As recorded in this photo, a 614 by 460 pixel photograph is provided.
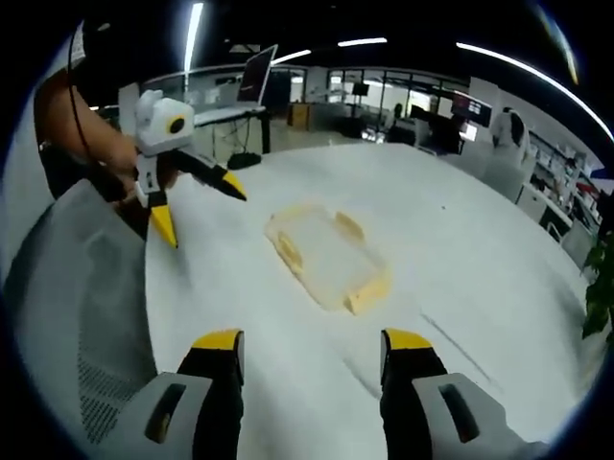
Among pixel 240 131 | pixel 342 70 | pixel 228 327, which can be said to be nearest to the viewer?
pixel 228 327

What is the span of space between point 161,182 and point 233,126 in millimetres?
804

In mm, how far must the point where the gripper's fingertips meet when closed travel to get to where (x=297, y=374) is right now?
79

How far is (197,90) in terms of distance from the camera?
3.654m

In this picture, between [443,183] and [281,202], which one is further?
[443,183]

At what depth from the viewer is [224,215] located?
13.23 inches

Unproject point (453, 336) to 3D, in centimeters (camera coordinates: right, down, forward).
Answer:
(17.1, 12.1, 17.5)

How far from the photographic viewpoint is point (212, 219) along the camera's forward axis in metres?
0.325

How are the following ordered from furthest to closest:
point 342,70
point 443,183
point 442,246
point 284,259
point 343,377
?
point 342,70
point 443,183
point 442,246
point 284,259
point 343,377

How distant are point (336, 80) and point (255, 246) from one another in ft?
19.426

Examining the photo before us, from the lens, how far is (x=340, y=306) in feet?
0.698

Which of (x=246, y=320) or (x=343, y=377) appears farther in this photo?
(x=246, y=320)

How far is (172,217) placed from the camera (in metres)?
0.328

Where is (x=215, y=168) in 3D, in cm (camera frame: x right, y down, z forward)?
(-12.9, -9.2, 24.6)

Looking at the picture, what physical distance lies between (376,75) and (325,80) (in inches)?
54.59

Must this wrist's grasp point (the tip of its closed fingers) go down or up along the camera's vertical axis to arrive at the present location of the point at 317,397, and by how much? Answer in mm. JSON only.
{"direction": "down", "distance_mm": 86}

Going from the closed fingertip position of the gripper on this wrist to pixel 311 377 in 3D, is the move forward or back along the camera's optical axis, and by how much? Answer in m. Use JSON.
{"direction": "forward", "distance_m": 0.024}

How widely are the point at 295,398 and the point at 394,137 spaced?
170.78 inches

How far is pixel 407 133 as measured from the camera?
126.07 inches

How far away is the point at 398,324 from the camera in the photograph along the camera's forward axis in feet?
0.639

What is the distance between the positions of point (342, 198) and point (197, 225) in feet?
0.917

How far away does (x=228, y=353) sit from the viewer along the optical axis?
7.6 cm

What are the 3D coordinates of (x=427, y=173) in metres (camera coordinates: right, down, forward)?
(0.414, -0.216, 0.608)

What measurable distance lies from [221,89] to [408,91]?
473.4cm

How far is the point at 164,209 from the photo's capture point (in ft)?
0.596

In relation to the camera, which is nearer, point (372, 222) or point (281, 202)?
point (372, 222)

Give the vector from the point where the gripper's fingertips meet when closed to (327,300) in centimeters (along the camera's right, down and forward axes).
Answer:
(0.9, 1.7, 9.0)
